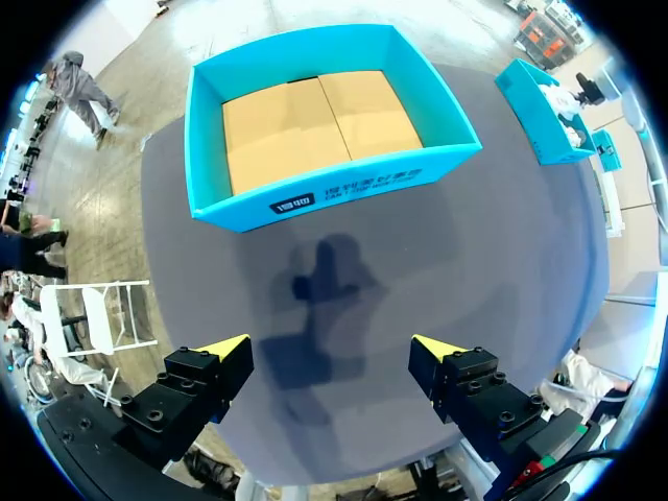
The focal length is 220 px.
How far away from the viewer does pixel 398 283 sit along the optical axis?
0.353m

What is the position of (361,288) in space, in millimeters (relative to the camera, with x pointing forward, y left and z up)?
(351, -47, -54)

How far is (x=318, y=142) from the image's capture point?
1.147 feet

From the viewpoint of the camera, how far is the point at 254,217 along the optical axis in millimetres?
283

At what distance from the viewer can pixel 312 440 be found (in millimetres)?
344

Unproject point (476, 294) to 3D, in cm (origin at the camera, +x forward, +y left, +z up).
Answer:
(35.7, -27.9, -7.6)

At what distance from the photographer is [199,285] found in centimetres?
34.3

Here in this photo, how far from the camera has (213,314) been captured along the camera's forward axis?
0.343 meters

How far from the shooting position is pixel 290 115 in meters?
0.348

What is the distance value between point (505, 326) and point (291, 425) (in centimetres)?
50.2

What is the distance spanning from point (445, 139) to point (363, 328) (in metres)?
0.336

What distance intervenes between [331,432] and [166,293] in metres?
0.433

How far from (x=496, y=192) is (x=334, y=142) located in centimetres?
35.3

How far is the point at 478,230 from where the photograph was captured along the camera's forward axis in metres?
0.360

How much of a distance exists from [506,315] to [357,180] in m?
0.430

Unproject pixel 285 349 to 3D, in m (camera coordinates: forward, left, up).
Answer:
(0.346, 0.079, -0.159)

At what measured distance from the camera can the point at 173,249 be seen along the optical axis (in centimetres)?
34.2

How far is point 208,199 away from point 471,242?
0.438 meters
